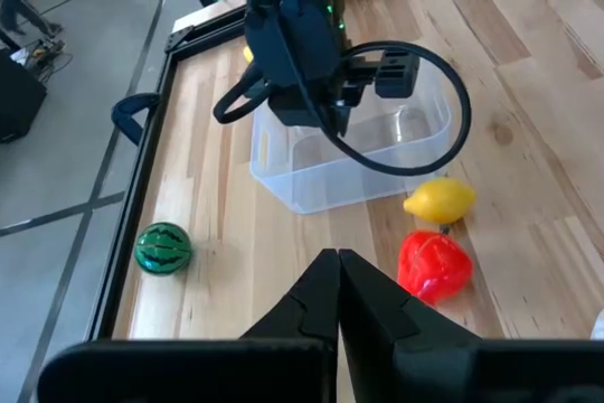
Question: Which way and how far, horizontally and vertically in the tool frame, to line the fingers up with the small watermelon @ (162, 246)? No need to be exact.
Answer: left 0.17 meters, then down 0.12 meters

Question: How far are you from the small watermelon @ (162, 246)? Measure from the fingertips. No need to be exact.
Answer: around 0.34 meters

